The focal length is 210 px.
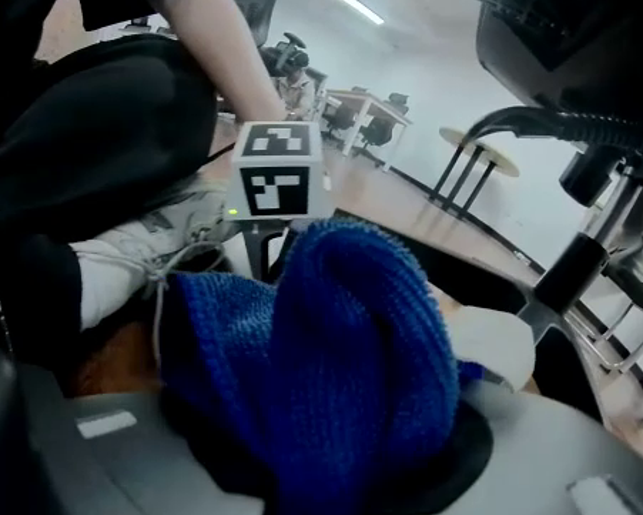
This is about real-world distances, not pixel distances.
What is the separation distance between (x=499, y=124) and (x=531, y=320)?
167 mm

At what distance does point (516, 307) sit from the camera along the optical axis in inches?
6.46

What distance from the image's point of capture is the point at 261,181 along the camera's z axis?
0.495 feet

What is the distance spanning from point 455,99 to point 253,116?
10.561 feet

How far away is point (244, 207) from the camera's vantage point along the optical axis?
0.558 ft

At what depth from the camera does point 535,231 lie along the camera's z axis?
1.613 metres

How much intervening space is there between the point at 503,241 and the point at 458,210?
62.6cm

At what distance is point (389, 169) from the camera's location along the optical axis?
286.5 cm

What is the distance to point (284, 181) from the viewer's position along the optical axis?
0.501ft

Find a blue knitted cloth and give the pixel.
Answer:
(321, 350)

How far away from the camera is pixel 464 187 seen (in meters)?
2.107

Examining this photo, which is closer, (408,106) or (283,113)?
(283,113)

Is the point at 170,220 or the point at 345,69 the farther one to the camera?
the point at 345,69

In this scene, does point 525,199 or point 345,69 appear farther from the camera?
point 345,69

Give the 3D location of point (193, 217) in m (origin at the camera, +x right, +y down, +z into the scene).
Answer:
(-0.143, -0.043, 0.222)

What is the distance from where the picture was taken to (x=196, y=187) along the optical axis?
0.231 m

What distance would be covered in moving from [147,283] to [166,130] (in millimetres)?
150

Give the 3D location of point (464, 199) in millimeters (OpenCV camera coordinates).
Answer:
(1643, -679, 2122)
